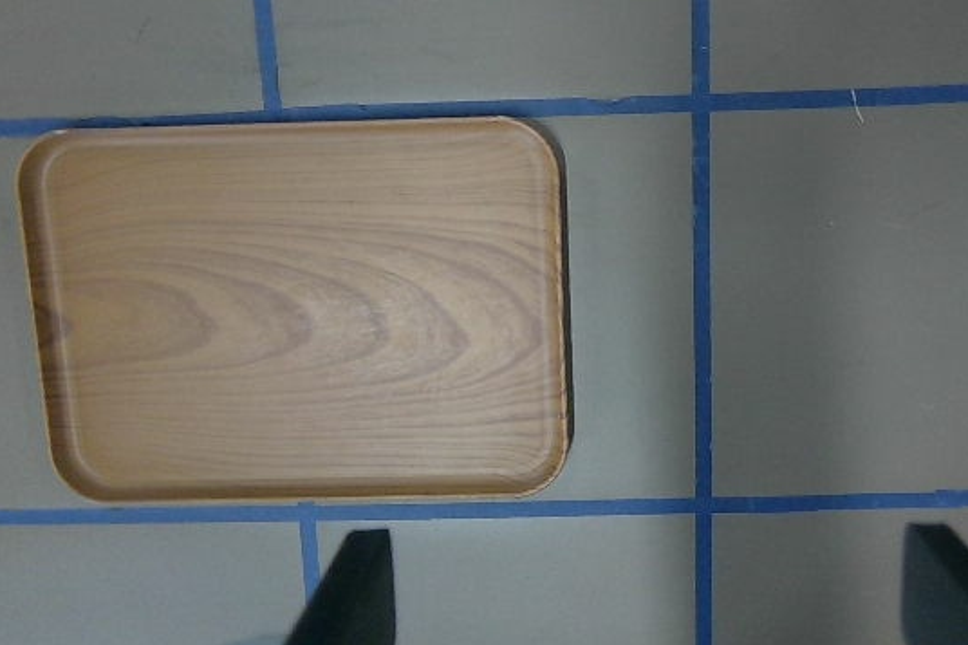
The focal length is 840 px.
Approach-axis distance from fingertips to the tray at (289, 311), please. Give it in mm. 332
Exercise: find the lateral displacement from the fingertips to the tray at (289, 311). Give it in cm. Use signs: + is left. 18.2
